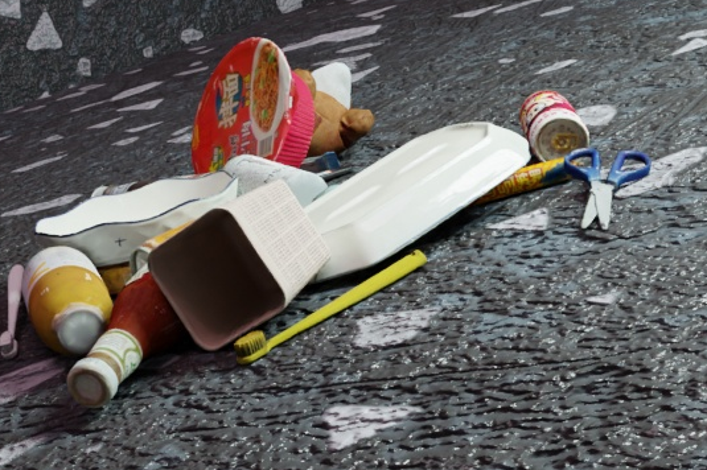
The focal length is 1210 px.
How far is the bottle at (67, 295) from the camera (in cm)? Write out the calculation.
Opposite edges: (67, 246), (67, 356)
True span ~ 9.2 cm
Span in pixels = 356 - 246 = 110 px
Distance from the camera = focal length * true span / span in pixels = 1210 * 9.2 / 110 = 101.2 cm
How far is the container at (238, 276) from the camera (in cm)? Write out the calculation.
Opposite edges: (171, 308), (311, 220)
True span ~ 12.7 cm
Span in pixels = sqrt((311 - 171)**2 + (308 - 220)**2) = 165 px
Distance from the camera = focal length * true span / span in pixels = 1210 * 12.7 / 165 = 93.1 cm
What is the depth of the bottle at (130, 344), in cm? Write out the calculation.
Opposite edges: (67, 388), (168, 300)
True span ~ 10.1 cm
Span in pixels = sqrt((168 - 67)**2 + (388 - 300)**2) = 134 px
Distance from the camera = focal length * true span / span in pixels = 1210 * 10.1 / 134 = 91.2 cm
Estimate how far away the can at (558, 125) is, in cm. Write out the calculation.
Opposite edges: (538, 90), (565, 155)
True span ~ 6.8 cm
Span in pixels = sqrt((565 - 538)**2 + (155 - 90)**2) = 70 px
Distance from the camera = focal length * true span / span in pixels = 1210 * 6.8 / 70 = 117.5 cm
